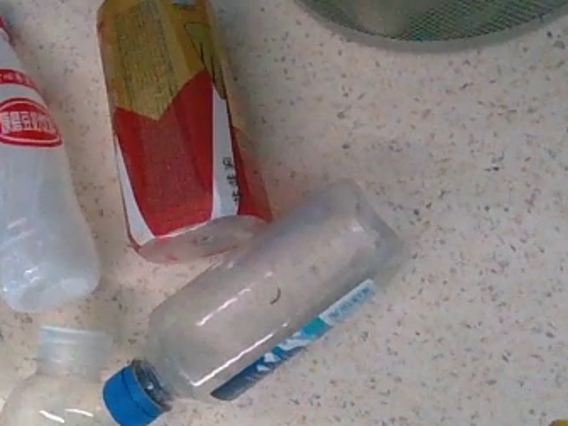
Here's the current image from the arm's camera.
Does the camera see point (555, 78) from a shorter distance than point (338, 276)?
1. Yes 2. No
2
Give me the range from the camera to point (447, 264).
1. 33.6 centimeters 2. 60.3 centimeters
1
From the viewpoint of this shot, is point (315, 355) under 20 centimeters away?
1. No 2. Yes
1
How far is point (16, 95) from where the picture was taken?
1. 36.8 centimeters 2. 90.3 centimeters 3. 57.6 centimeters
1
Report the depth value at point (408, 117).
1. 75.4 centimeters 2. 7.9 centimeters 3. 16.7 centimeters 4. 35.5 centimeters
4
